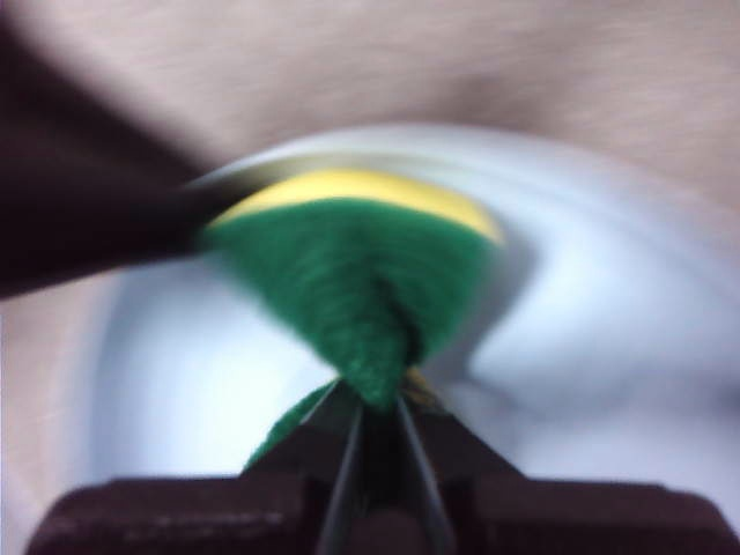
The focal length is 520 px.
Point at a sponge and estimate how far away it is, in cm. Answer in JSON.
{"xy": [371, 260], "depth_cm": 13.6}
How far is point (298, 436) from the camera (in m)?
0.09
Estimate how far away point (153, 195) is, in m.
0.16
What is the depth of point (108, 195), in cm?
14.7
